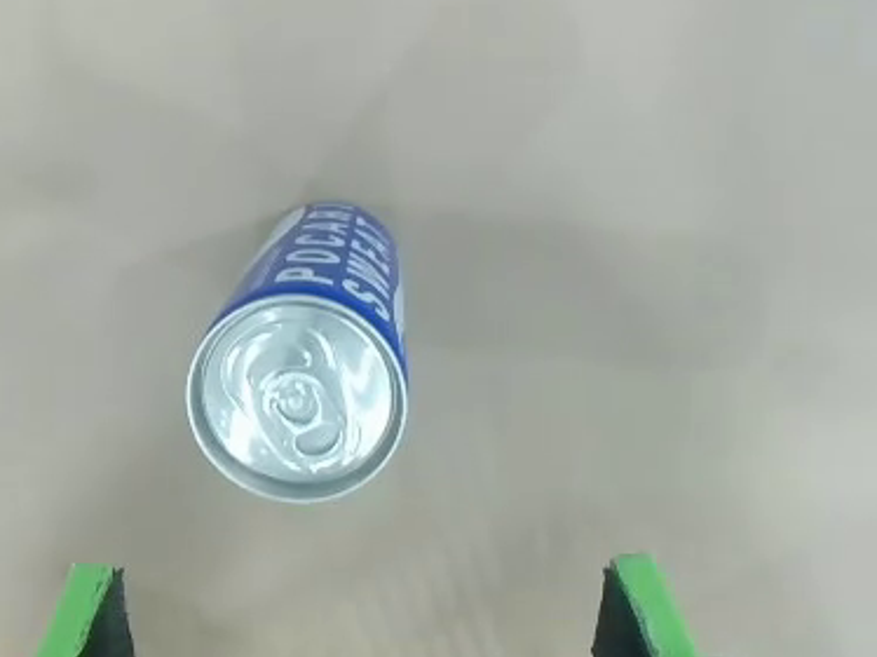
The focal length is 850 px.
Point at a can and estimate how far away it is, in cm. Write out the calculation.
Pixel: (301, 362)
Edge pixels: (195, 351), (404, 351)
Span in pixels = 404 - 195 = 209 px
Actual span ≈ 4.8 cm
Distance = focal length × actual span / span in pixels = 850 × 4.8 / 209 = 19.5 cm
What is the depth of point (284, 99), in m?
0.30
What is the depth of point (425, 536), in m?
0.35
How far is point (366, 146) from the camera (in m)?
0.30
